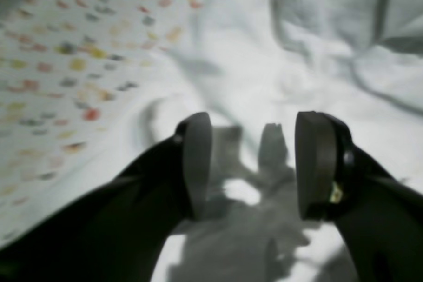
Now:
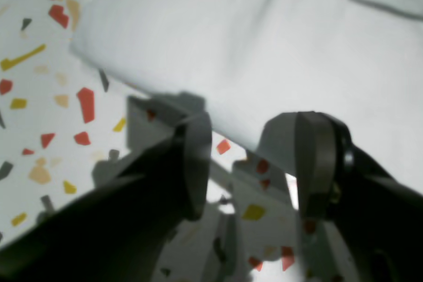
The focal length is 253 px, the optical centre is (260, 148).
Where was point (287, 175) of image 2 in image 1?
hidden
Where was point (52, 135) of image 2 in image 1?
hidden
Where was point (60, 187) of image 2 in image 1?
hidden
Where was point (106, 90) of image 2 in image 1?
hidden
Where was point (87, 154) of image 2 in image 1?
hidden
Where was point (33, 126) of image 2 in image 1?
hidden
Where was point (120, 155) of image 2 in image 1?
hidden
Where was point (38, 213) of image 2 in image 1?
hidden
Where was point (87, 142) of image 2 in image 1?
hidden
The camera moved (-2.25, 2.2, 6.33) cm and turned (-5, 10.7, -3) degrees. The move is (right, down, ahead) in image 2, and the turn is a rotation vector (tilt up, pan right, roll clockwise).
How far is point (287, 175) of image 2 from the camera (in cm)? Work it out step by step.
Match in image 1: hidden, so can't triangulate
Estimated depth ≈ 15.0 cm
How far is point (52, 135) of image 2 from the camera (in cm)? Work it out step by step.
Match in image 1: hidden, so can't triangulate
Estimated depth ≈ 14.7 cm
